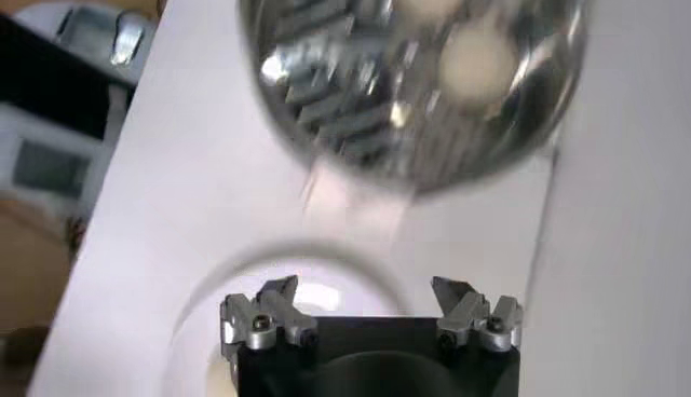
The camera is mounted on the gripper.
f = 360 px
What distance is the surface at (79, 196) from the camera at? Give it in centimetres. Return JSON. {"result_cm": 88.7}
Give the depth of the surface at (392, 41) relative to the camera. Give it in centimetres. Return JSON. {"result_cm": 34.6}
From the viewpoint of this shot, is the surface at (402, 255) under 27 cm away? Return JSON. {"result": false}
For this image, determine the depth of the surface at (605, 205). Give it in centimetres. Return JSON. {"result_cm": 54.8}
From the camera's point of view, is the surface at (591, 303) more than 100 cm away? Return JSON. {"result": false}
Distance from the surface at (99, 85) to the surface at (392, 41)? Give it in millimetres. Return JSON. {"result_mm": 834}
